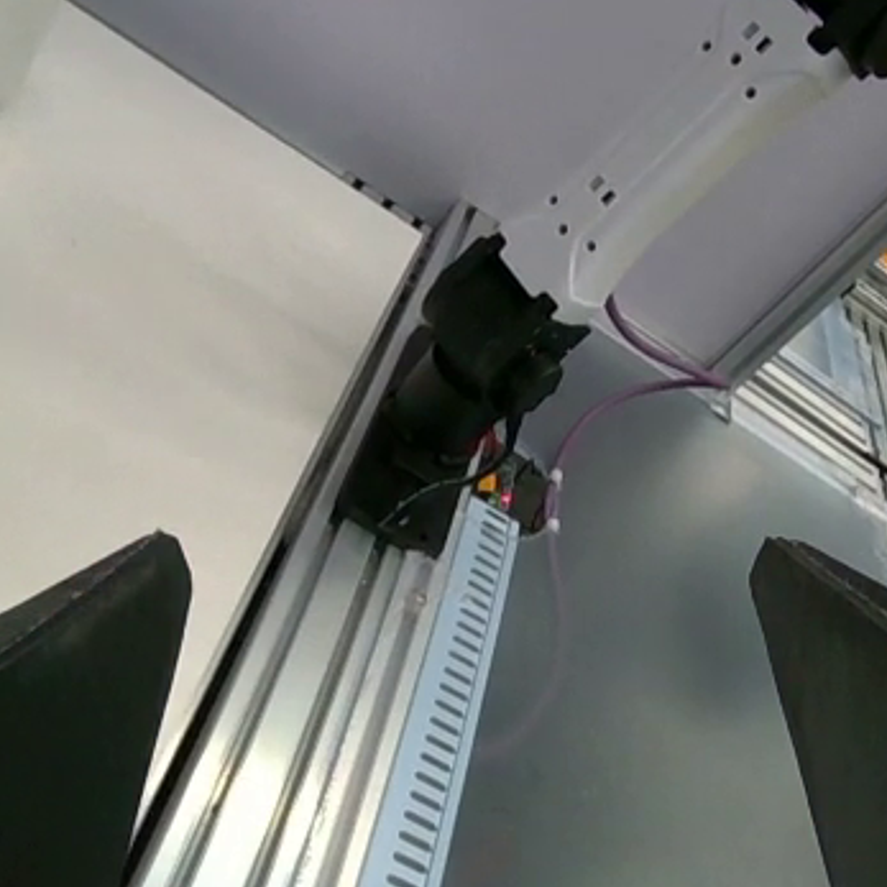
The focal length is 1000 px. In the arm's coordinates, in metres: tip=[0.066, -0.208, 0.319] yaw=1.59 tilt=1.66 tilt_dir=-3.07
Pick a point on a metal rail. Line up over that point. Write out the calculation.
Metal rail: pixel (356, 773)
Where the gripper would land: below the picture
Offset right in the picture ≈ 0.129 m
Offset up in the picture ≈ 0.139 m
Picture right, in the arm's axes = (cos(yaw), sin(yaw)) = (cos(1.59), sin(1.59)) = (-0.019, 1.000)
Picture up, in the arm's axes = (-sin(yaw), cos(yaw)) = (-1.000, -0.019)
Move = offset right × picture right + offset up × picture up = 0.129 × (-0.019, 1.000) + 0.139 × (-1.000, -0.019) = (-0.141, 0.126) m
Target = tip + move = (0.066, -0.208) + (-0.141, 0.126) = (-0.075, -0.082) m
Length of the move = √((-0.141)² + 0.126²) = 0.189 m
Lined up already (within 0.02 m)? 0.189 ≥ 0.02, so no
